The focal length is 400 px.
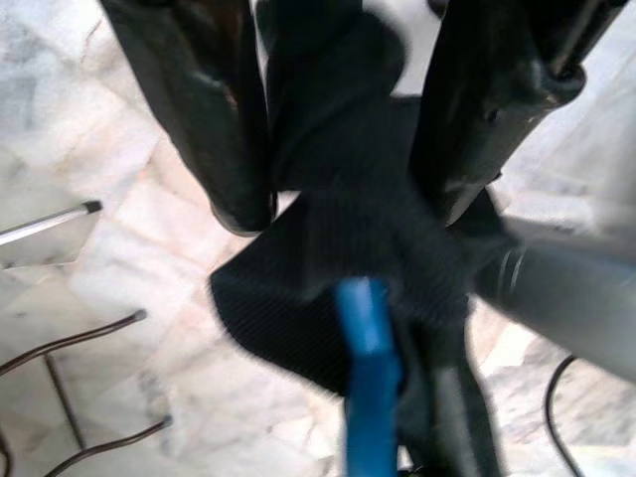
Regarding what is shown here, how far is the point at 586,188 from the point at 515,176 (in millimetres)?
160

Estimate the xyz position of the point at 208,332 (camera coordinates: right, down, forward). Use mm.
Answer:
(-290, 228, 1058)

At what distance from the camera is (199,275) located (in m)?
0.973

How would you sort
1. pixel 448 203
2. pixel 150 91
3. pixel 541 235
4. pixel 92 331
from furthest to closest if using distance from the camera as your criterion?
pixel 92 331 > pixel 541 235 > pixel 448 203 > pixel 150 91

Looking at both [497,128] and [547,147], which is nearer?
[497,128]

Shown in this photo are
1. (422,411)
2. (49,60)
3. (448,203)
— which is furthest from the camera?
(49,60)

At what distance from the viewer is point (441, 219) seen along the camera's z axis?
0.091 metres

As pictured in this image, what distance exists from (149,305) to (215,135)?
1.053 metres

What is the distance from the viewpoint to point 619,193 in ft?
2.769

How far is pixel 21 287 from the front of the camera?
99.2cm

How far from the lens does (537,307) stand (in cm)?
27.1

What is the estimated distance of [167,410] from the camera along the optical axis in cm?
119.7

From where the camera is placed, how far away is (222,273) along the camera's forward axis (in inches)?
3.90

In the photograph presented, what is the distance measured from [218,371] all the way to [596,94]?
3.616 feet

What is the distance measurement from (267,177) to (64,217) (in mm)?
933

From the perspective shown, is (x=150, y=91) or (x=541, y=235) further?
(x=541, y=235)

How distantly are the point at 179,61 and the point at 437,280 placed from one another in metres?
0.057

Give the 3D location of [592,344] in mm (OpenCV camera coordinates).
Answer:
(168, 59, 241)

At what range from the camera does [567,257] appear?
0.259 metres

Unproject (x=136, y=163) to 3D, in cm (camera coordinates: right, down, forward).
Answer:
(-39.2, -18.0, 86.1)

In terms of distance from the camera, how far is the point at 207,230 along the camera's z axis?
91.8cm

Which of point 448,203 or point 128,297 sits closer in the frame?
point 448,203

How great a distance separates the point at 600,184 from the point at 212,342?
3.262 ft
